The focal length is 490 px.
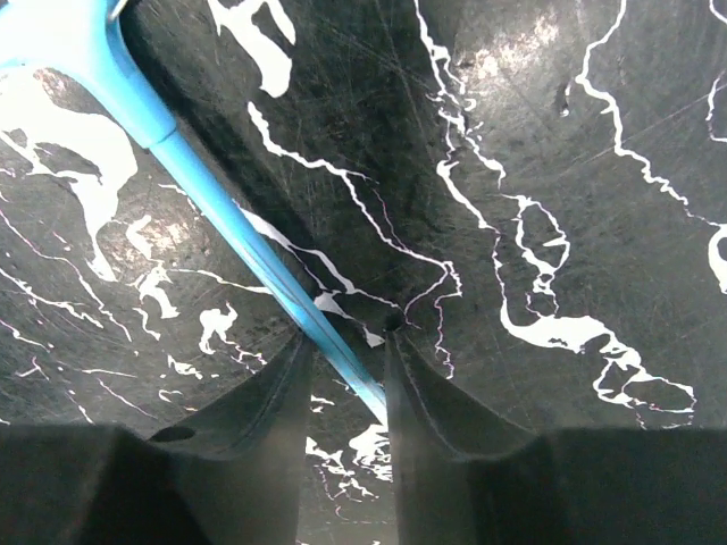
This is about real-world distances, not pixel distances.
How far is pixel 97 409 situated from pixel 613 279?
177mm

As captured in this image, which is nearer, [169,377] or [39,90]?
[39,90]

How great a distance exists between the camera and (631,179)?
0.11 m

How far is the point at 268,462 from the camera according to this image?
0.232 feet

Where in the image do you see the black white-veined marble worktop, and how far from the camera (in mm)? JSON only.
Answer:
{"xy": [576, 169], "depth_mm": 113}

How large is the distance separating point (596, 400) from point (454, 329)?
0.206 ft

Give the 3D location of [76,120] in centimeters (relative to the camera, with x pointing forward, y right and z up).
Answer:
(10.6, -6.3, 3.3)

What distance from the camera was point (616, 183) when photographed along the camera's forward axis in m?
0.12

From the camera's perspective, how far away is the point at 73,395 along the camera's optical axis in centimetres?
17.0

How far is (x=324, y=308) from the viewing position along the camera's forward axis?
14.1 cm

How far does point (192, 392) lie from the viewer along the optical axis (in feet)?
0.55

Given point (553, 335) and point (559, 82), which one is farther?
point (553, 335)

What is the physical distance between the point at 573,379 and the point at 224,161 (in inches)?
5.00

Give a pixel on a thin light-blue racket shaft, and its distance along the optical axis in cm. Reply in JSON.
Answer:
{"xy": [211, 193], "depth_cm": 11.2}

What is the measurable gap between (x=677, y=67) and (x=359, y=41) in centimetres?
6.3

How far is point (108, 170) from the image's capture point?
0.11m

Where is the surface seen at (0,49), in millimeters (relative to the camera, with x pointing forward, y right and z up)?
(96, -72, 44)

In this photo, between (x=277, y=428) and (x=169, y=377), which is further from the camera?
(x=169, y=377)

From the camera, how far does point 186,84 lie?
101mm
